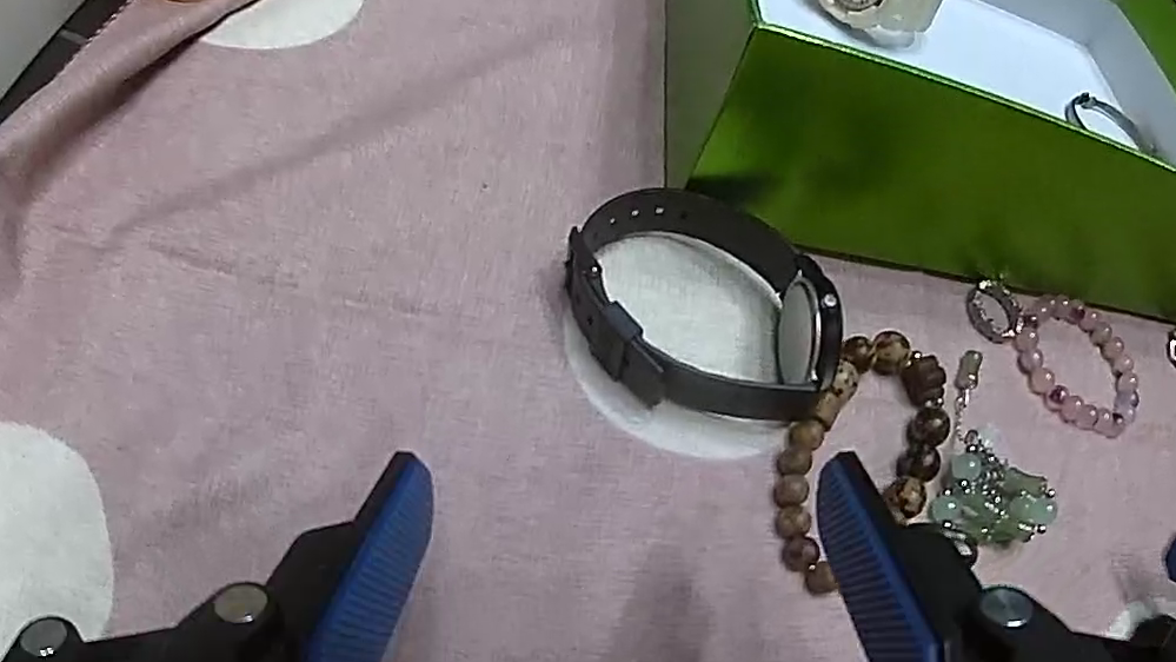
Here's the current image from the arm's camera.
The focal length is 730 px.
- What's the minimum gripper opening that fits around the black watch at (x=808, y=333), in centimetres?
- 6.7 cm
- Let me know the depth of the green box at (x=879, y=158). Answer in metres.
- 0.179 m
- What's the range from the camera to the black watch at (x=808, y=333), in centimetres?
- 17.0 cm
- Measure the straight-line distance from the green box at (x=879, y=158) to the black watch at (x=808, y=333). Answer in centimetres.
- 5.1 cm
